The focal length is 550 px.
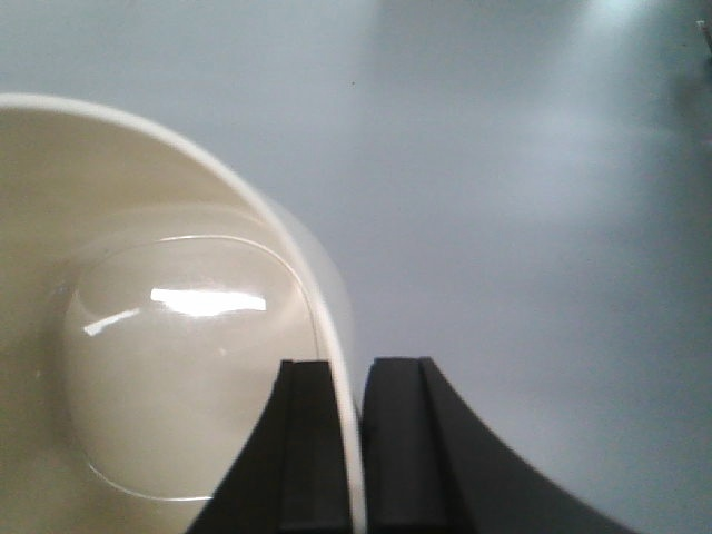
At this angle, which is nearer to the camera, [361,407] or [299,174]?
[361,407]

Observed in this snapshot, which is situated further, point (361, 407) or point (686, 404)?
point (686, 404)

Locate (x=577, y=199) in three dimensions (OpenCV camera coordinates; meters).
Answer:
(0.589, -0.131, 1.467)

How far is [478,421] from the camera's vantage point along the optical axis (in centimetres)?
9.3

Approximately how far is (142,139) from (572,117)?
1024 mm

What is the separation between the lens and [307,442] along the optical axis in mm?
88

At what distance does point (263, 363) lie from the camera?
17.2 centimetres

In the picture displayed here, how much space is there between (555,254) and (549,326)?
217 millimetres

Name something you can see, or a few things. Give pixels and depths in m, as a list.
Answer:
- white bin (155,323): 0.174 m

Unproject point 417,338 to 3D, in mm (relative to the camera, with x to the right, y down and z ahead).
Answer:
(136, 197, 1207)

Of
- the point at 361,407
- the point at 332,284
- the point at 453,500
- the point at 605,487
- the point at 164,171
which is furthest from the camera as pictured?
the point at 605,487

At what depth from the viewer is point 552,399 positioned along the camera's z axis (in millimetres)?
1106

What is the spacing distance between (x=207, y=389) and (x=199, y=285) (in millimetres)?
33

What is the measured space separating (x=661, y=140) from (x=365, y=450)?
1.787 metres

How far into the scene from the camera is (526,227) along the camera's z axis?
1.410 m

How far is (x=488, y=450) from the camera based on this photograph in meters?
0.083

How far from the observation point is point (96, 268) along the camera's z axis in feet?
0.554

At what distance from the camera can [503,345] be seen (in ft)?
3.899
